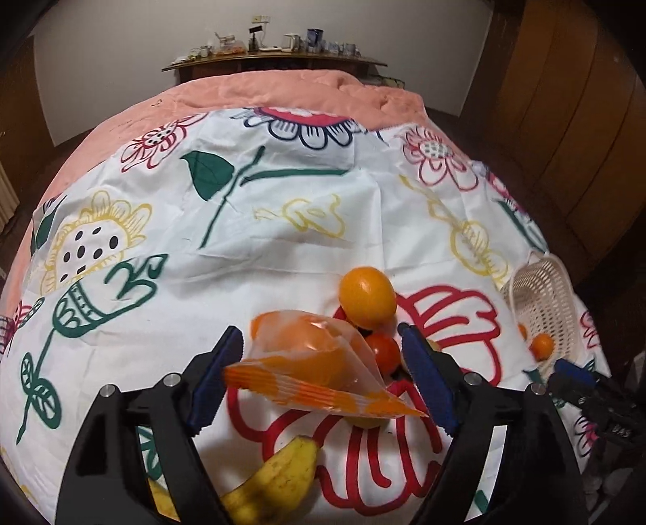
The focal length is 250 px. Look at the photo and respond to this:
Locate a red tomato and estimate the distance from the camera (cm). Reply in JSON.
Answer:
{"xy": [384, 351], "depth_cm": 14.3}

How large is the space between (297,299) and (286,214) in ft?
0.222

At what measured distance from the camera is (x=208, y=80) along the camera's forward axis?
2.585 ft

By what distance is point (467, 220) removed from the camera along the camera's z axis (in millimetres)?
362

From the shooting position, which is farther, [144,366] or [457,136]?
[457,136]

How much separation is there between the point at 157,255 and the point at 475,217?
1.479ft

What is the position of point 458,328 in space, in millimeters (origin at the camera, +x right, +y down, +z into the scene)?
(103, 47, 162)

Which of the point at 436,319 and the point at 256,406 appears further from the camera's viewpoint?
the point at 436,319

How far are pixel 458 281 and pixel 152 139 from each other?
1.802 ft

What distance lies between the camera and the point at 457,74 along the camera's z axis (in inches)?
82.11

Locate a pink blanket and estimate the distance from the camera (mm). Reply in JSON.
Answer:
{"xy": [282, 89], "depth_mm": 605}

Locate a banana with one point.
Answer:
(279, 480)

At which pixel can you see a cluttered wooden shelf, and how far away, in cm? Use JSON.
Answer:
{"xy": [274, 60], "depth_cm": 161.4}

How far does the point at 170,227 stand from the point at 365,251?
239 millimetres

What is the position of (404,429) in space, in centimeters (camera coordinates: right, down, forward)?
(5.3, 10.3, 12.5)

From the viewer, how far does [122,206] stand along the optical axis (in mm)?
313

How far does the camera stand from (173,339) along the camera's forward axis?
12.8cm

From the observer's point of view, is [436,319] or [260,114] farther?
[260,114]

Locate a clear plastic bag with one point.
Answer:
[318, 363]

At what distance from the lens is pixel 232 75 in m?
0.791

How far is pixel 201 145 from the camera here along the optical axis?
31.9 centimetres

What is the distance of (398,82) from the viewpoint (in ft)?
7.055
